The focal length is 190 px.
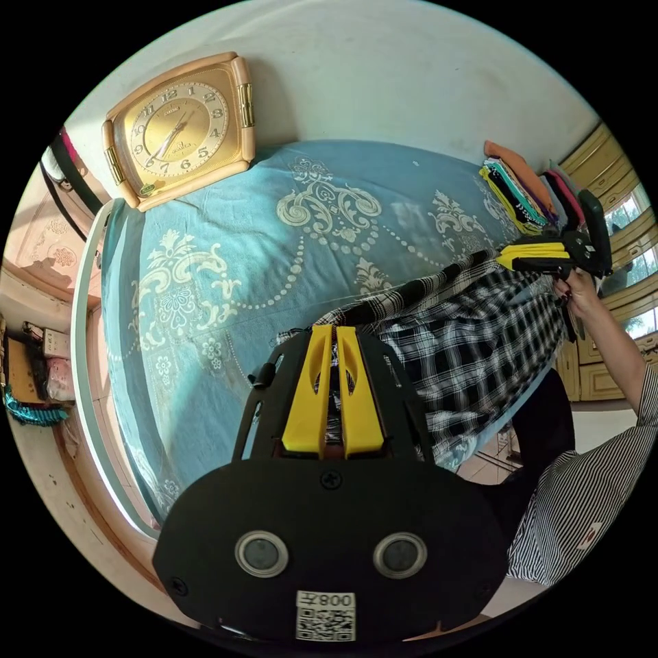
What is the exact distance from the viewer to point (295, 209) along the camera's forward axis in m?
0.374

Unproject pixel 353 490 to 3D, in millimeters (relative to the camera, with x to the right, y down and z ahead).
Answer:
(6, 44, 44)

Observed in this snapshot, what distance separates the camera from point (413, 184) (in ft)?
1.470

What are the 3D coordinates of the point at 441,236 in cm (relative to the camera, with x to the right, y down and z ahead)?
(29.0, -26.2, 42.8)

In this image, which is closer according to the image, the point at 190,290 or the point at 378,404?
the point at 378,404

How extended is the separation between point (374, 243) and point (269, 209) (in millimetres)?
248

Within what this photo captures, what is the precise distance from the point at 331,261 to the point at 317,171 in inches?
11.50

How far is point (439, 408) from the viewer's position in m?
0.339

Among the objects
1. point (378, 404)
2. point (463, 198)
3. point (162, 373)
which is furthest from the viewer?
point (463, 198)

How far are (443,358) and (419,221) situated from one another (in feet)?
1.154

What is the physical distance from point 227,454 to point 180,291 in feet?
1.054

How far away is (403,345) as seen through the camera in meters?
0.350

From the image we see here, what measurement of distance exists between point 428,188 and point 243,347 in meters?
0.677

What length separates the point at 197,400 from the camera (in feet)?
0.930

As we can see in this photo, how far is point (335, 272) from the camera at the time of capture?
14.29 inches

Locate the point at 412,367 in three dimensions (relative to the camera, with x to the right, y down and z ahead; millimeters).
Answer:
(150, 60, 341)

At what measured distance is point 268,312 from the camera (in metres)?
0.330

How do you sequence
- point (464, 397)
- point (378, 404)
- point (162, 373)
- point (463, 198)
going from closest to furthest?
point (378, 404) → point (162, 373) → point (464, 397) → point (463, 198)

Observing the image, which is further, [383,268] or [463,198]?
[463,198]

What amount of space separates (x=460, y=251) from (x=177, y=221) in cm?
74.0

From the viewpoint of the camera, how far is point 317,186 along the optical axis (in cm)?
39.4

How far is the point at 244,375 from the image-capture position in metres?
0.306
